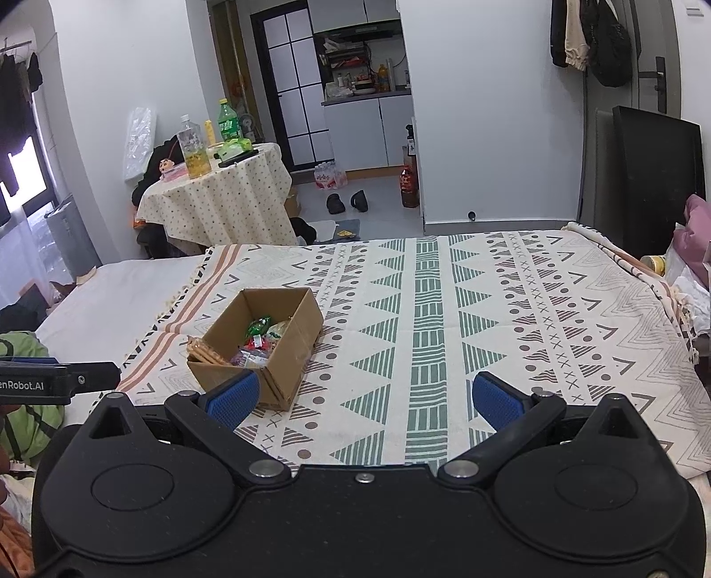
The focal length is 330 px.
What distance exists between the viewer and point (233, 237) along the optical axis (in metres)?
1.100

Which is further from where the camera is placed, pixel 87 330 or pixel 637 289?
pixel 87 330

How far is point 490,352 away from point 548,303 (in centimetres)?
18.1

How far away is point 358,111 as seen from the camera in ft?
8.490

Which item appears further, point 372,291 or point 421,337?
point 372,291

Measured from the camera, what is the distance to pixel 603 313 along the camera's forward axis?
1.673 feet

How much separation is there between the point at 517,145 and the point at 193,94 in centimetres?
183.4

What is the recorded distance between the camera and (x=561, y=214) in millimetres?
1648

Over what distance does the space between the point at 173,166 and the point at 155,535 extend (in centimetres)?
155.4

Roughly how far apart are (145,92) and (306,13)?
78.77 inches

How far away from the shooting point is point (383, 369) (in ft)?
1.704

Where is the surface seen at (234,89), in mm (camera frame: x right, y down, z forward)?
(-1393, -2170, 2864)

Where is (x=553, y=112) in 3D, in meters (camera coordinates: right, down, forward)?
(0.968, -0.927, 1.323)

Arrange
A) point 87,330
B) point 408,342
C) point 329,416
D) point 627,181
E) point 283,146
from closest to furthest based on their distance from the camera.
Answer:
1. point 329,416
2. point 408,342
3. point 627,181
4. point 87,330
5. point 283,146

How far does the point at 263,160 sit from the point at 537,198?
1.434m

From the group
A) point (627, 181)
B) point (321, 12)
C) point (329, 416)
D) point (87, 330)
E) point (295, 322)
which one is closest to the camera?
point (329, 416)

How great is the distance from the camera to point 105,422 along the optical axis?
6.4 centimetres

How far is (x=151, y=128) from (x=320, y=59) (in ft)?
6.403

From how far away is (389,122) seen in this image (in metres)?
2.606

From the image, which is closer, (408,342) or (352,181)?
(408,342)

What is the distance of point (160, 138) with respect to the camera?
1.613 m

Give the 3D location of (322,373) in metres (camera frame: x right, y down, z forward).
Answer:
(-0.070, 0.133, 0.528)

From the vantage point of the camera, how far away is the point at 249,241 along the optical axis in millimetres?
1138
